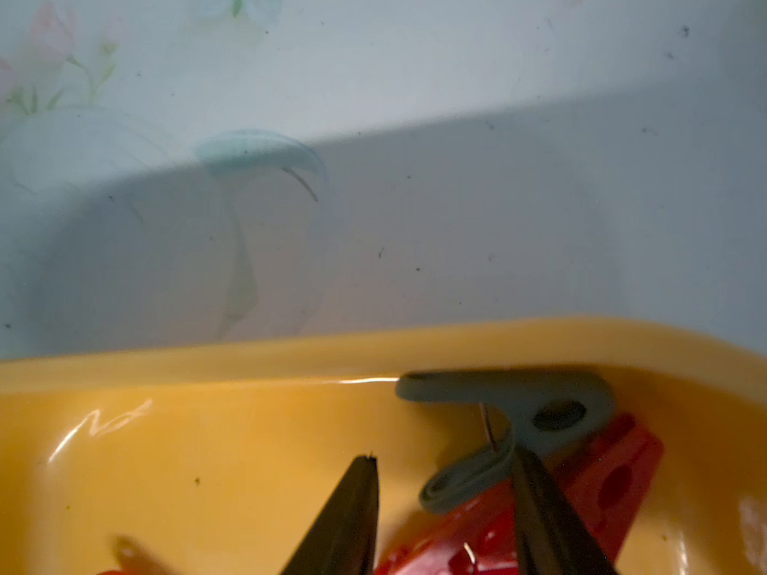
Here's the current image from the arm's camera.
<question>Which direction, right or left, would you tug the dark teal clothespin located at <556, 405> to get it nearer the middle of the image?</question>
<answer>left</answer>
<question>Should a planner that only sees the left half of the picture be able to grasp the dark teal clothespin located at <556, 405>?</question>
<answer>no</answer>
